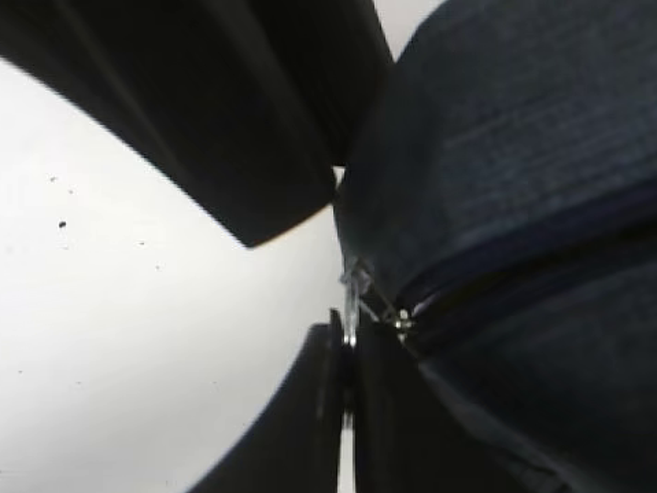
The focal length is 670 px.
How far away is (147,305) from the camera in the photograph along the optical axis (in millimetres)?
303

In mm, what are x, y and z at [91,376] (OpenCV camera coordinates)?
(-100, 55, 291)

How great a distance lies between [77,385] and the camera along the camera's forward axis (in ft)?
0.952

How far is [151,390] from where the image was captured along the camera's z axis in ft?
0.939

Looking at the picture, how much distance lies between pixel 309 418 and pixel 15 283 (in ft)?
0.879

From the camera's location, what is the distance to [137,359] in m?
0.293

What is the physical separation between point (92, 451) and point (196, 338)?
5.9 cm

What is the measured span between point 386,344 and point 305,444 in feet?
0.093

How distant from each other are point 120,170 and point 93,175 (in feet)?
0.041

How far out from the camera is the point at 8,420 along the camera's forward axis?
0.933 ft

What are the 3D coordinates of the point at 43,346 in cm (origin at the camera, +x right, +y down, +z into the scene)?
(-12.3, 4.3, 30.0)

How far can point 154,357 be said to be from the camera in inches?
11.53

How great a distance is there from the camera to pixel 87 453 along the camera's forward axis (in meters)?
0.276

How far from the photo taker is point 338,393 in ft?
0.315

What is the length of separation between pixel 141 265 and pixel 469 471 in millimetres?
257

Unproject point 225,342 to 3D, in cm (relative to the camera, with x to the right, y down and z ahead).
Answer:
(-4.4, 4.1, 29.3)

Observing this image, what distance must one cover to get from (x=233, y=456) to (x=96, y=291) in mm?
247

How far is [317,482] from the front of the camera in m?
0.073
